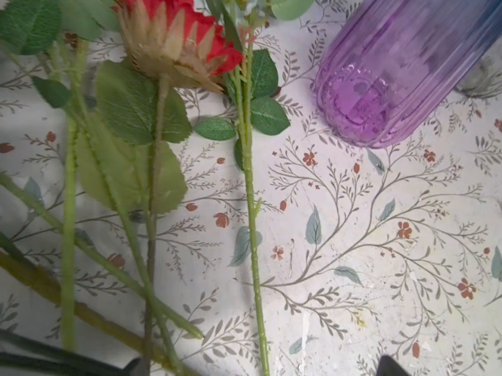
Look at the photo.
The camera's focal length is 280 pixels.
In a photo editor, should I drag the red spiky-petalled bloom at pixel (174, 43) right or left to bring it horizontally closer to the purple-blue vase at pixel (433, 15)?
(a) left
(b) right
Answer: (b)
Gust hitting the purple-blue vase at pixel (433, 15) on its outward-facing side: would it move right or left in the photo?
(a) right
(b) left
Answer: (b)
